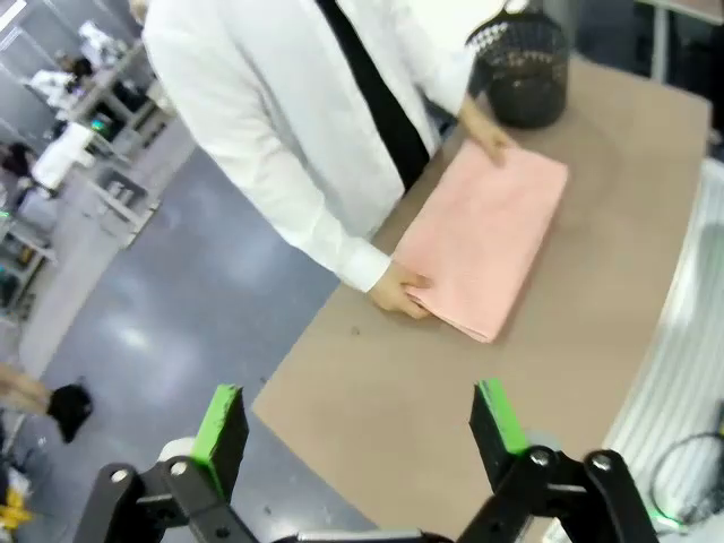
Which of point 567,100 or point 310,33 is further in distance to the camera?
point 567,100

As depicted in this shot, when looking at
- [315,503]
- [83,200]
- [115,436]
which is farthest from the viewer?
[83,200]

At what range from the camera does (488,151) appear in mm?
786

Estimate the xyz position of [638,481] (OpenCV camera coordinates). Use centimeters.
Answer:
(51.3, 37.4, 56.6)

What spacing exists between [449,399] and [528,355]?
0.503ft

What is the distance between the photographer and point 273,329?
1.97 metres

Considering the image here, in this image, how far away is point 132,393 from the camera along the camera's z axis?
2.14 metres

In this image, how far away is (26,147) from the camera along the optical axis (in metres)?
4.39

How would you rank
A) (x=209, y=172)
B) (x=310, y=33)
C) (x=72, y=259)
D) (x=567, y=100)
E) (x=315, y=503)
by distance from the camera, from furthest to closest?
(x=72, y=259)
(x=209, y=172)
(x=315, y=503)
(x=567, y=100)
(x=310, y=33)

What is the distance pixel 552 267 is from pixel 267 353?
150.8 centimetres

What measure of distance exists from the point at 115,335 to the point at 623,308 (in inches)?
111.55

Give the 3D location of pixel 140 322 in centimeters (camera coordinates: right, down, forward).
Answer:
(-142.7, 29.0, 239.5)

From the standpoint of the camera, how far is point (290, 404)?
766mm

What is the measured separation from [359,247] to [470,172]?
0.975 feet

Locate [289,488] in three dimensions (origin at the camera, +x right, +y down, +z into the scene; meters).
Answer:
(-0.295, 0.863, 1.522)

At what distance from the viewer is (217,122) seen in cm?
56.3

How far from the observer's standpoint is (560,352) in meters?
0.62

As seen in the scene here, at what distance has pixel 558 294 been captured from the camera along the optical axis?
670mm

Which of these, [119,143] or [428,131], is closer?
[428,131]

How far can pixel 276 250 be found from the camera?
2.22m

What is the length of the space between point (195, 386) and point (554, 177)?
1938mm

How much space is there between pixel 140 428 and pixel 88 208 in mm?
2751

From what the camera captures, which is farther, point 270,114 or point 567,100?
point 567,100
